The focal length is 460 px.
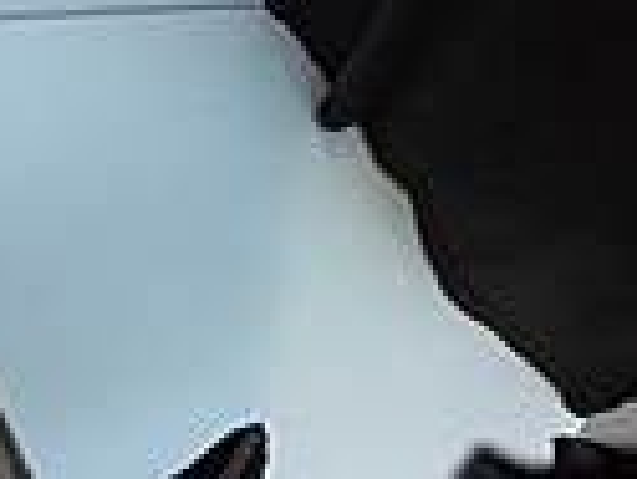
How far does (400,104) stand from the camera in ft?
1.202

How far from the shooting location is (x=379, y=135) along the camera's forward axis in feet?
1.315

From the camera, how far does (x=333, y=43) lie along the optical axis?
0.409 metres

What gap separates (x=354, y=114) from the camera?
1.256ft

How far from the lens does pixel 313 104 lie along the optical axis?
408 millimetres
